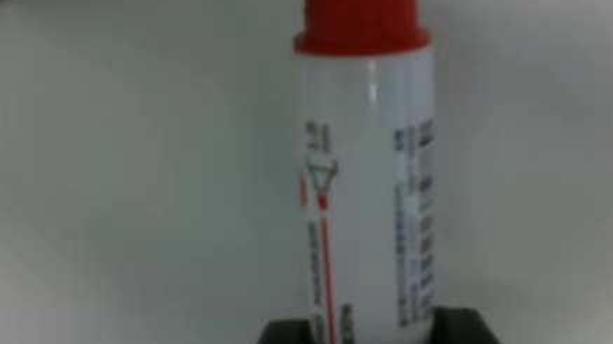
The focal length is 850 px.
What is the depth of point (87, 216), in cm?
13.7
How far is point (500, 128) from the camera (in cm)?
12.3
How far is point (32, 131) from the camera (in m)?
0.136
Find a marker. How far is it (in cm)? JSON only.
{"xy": [362, 48], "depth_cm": 9.0}
